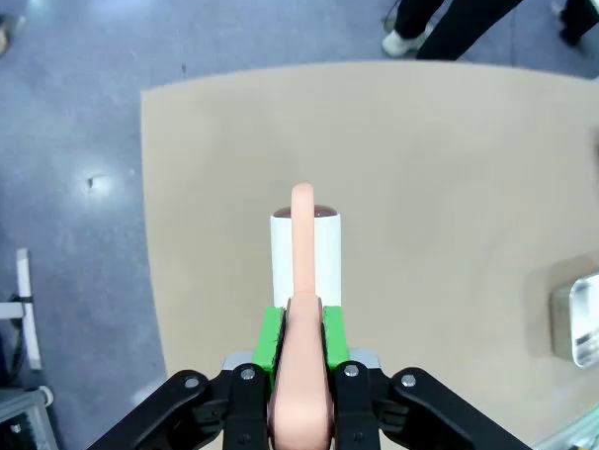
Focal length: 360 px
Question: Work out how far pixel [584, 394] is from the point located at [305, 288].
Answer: 0.578 meters or so.

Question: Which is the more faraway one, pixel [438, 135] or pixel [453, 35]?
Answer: I'd go with pixel [453, 35].

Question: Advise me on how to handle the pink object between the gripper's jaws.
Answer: Grip it firmly but gently.

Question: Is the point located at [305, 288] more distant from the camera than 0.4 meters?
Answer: No

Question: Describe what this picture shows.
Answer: A black gripper with green pads holds a pink object in front of a white cylinder over a tan tabletop, with a metal container at the right edge and a person's legs and feet visible on the grey floor beyond.

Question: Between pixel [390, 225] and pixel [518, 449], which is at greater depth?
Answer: That would be pixel [390, 225].

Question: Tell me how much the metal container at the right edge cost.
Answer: I can't tell what the metal container cost from a photo.

